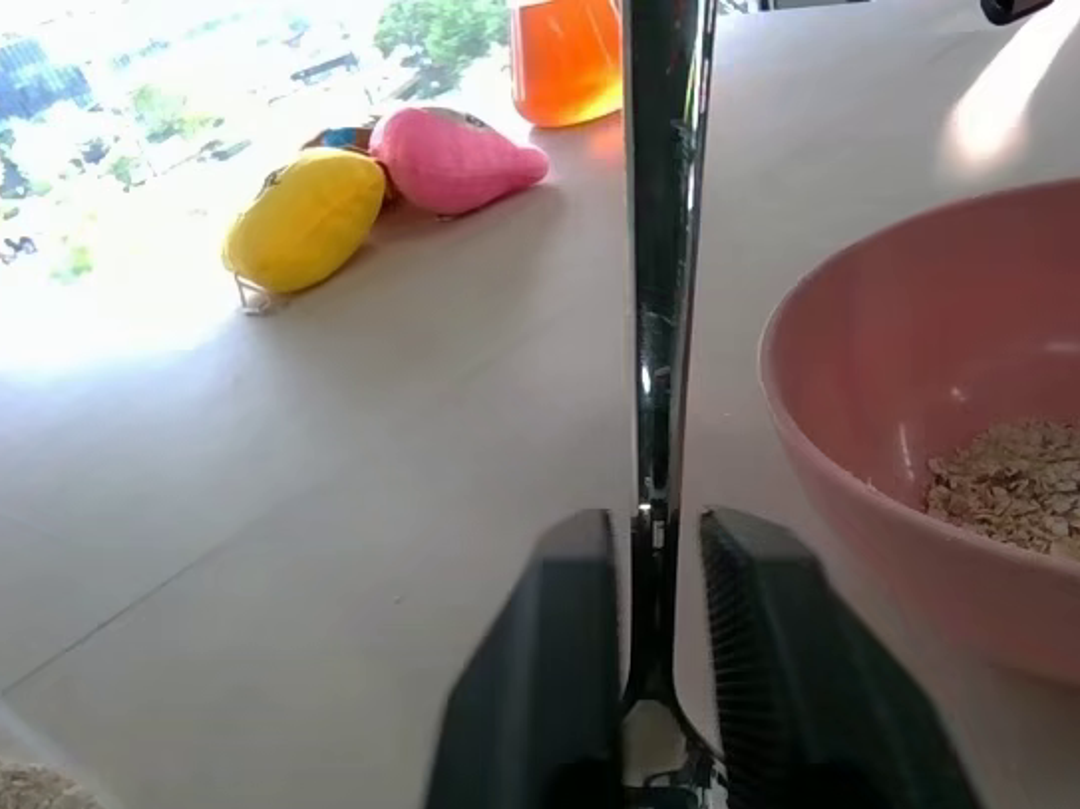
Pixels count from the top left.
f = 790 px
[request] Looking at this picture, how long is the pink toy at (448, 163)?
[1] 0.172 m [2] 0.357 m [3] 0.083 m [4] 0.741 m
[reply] [3] 0.083 m
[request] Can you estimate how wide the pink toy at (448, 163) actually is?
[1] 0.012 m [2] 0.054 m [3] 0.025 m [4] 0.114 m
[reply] [2] 0.054 m
